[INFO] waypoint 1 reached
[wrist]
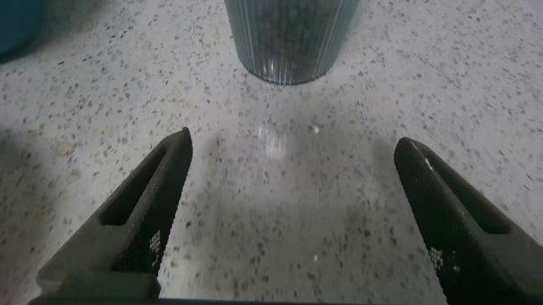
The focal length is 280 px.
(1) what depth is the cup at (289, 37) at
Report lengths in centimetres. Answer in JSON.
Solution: {"value_cm": 14.4}
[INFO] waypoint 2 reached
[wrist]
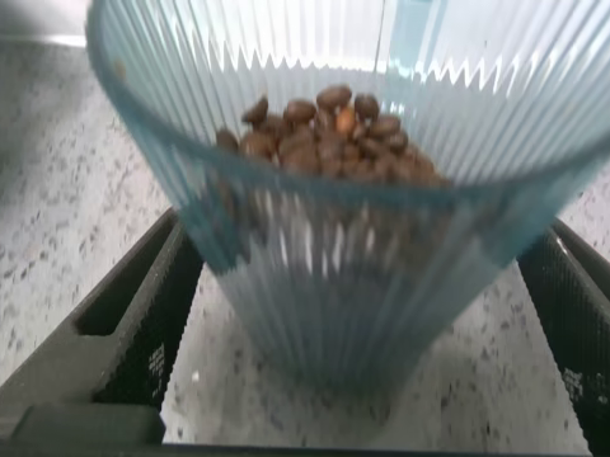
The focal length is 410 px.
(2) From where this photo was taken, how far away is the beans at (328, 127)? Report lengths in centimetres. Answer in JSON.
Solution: {"value_cm": 11.9}
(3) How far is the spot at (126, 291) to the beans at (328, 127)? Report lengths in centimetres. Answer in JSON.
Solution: {"value_cm": 6.8}
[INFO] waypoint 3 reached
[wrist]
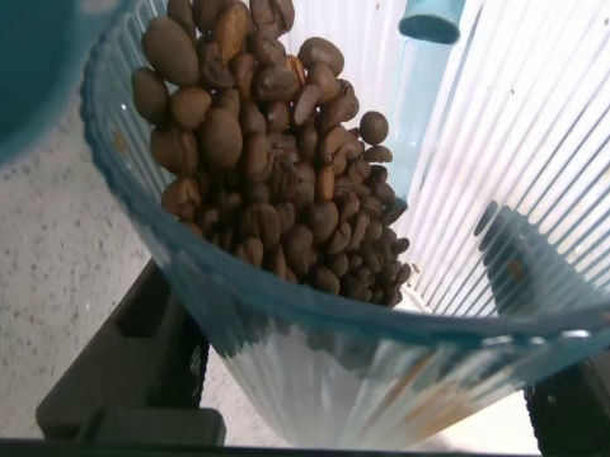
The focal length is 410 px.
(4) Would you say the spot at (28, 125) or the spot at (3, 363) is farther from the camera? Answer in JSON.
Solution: {"value": "spot at (3, 363)"}
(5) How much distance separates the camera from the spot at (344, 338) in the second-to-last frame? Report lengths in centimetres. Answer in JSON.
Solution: {"value_cm": 8.4}
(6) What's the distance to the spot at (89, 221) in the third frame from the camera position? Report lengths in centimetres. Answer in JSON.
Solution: {"value_cm": 23.6}
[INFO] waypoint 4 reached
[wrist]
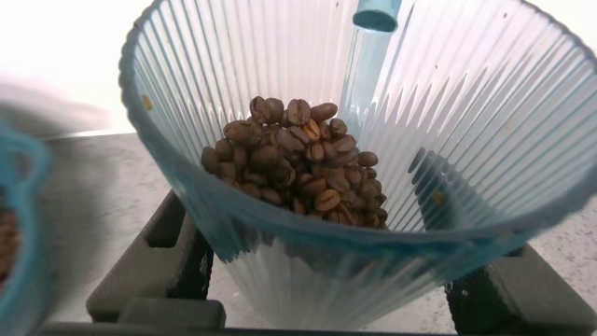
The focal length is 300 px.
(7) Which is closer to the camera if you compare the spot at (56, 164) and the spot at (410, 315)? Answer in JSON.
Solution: {"value": "spot at (410, 315)"}
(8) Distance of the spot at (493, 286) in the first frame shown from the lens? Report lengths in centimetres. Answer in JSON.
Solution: {"value_cm": 6.7}
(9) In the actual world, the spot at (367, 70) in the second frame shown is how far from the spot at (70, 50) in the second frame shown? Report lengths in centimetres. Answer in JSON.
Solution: {"value_cm": 19.5}
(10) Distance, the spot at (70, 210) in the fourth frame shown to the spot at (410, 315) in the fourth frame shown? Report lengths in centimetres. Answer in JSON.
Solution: {"value_cm": 29.3}
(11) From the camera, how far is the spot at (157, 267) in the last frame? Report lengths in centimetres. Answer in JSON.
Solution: {"value_cm": 7.3}
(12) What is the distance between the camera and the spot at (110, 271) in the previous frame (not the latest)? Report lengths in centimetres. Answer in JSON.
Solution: {"value_cm": 24.8}
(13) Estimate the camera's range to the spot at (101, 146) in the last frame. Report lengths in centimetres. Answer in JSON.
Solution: {"value_cm": 29.3}
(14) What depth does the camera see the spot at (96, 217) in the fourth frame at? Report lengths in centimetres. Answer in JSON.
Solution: {"value_cm": 25.3}
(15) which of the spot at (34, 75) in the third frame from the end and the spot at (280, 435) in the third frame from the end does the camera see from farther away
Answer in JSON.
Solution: {"value": "spot at (34, 75) in the third frame from the end"}
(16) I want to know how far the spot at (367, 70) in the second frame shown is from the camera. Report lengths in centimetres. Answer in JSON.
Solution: {"value_cm": 13.7}
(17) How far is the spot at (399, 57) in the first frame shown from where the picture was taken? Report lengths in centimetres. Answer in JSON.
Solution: {"value_cm": 19.4}
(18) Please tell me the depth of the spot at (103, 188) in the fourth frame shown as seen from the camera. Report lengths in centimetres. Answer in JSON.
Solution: {"value_cm": 26.9}
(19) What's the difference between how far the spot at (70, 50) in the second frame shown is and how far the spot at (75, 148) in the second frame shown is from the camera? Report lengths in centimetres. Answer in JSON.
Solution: {"value_cm": 4.6}
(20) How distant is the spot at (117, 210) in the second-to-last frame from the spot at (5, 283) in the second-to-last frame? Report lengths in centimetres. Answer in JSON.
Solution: {"value_cm": 6.9}
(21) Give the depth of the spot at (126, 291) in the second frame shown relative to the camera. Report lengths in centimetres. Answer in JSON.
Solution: {"value_cm": 9.1}
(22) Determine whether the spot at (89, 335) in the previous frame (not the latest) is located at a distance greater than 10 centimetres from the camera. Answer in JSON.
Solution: {"value": true}
